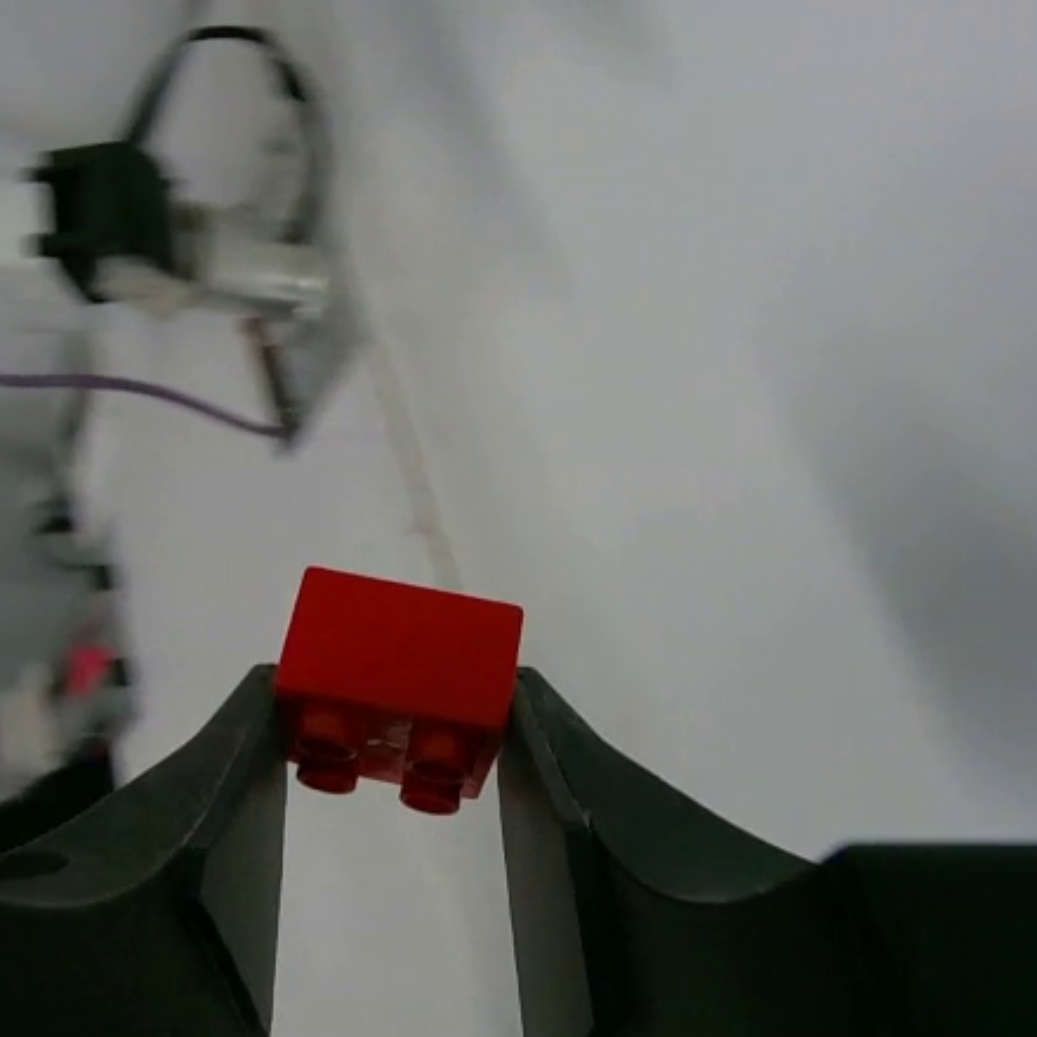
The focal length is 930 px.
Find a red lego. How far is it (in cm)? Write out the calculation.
Location: (399, 672)
Endpoints: (280, 670), (508, 716)
Size in pixels = √((508 - 280)² + (716 - 670)²) = 233 px
Real size ≈ 3.1 cm
Depth = focal length × real size / size in pixels = 930 × 3.1 / 233 = 12.4 cm
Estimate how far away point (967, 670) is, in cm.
27.7
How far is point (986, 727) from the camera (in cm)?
27.3
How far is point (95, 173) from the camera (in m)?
0.512
